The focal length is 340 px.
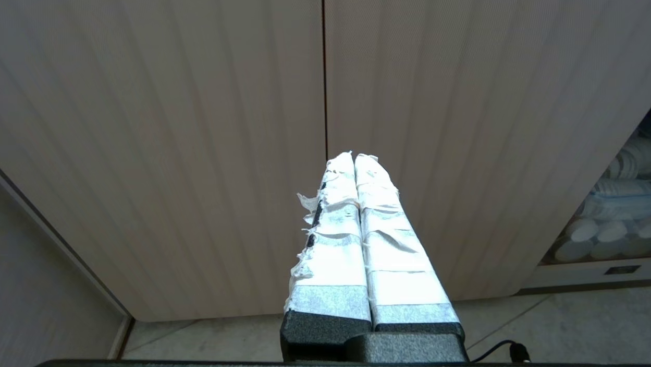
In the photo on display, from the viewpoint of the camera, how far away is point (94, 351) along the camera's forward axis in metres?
0.696

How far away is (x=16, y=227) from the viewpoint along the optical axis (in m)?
0.550

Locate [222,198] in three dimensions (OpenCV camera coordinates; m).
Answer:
(-0.149, 0.021, 0.493)

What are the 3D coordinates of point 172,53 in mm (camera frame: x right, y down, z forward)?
(-155, -131, 345)

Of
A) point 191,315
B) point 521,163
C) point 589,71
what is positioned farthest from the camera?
point 191,315

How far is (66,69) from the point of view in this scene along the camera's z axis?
352mm

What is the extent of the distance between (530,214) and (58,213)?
749 millimetres

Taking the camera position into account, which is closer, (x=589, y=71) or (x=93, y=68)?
(x=93, y=68)

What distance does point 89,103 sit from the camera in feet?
1.245

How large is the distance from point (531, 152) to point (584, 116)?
7.3 cm

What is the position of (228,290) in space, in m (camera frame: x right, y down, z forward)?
(-0.195, 0.214, 0.681)

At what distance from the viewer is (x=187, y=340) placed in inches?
30.83

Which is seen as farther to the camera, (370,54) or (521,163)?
(521,163)

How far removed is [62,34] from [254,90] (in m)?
0.186

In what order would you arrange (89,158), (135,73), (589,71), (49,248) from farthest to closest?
(49,248)
(89,158)
(589,71)
(135,73)

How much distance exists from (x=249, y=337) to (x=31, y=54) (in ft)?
2.200

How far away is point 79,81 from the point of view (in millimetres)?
361

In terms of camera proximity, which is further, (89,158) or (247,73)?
(89,158)

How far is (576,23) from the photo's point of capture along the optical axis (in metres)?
0.353

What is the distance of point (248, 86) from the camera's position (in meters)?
0.376

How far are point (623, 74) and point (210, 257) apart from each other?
0.637m

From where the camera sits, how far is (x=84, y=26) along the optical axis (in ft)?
1.065

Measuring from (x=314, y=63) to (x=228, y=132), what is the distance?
136 millimetres
